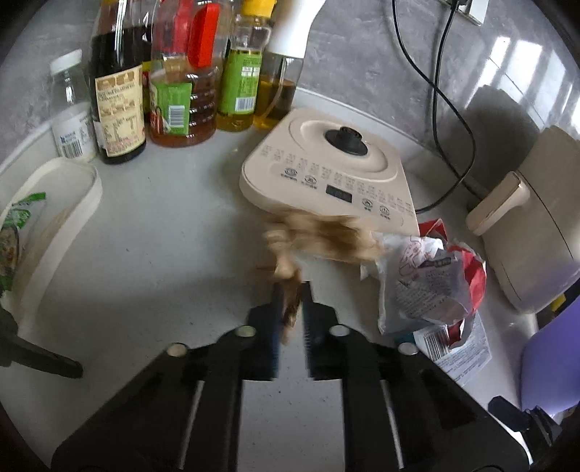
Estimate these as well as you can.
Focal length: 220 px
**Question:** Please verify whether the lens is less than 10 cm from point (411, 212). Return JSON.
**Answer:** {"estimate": false}

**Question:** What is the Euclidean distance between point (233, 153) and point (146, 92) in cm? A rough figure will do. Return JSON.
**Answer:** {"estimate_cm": 13}

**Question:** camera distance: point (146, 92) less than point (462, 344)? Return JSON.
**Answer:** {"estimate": false}

